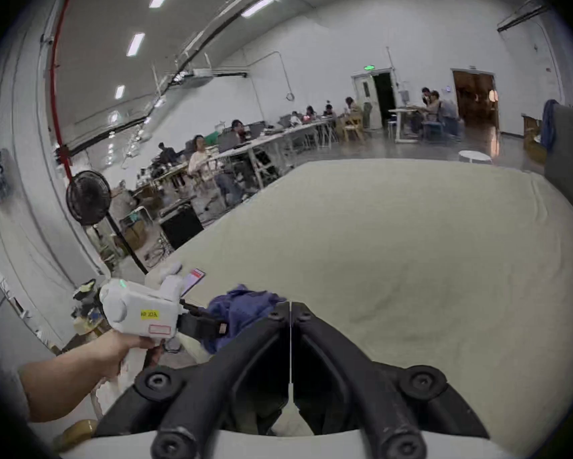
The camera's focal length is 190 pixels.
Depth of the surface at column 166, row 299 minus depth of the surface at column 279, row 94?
-654.0 centimetres
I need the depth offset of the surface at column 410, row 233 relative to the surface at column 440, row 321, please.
24.2 centimetres
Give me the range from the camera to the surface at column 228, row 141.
218.4 centimetres
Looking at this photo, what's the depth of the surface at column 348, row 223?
65.3 centimetres
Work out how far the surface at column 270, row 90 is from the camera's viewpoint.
683.8 centimetres
